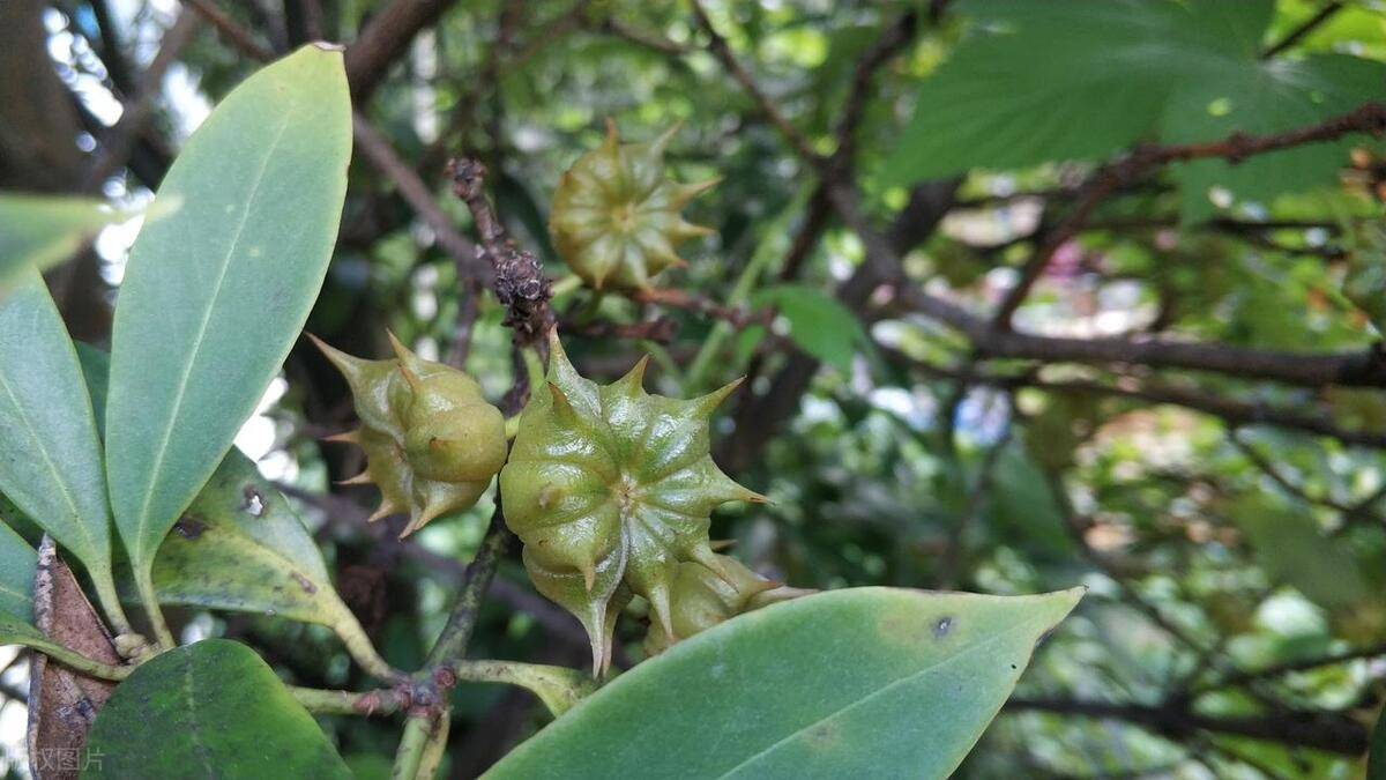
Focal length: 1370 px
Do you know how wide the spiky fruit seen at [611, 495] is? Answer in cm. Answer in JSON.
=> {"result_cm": 3}
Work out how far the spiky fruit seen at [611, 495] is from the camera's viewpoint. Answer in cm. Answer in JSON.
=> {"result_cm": 17}
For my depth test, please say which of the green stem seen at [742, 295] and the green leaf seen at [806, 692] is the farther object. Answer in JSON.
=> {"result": "green stem"}
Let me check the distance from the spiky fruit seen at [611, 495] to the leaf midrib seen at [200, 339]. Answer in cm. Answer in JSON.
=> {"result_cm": 5}
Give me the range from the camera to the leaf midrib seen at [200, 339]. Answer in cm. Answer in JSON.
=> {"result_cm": 17}
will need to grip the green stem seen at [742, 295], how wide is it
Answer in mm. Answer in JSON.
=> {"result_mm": 4}
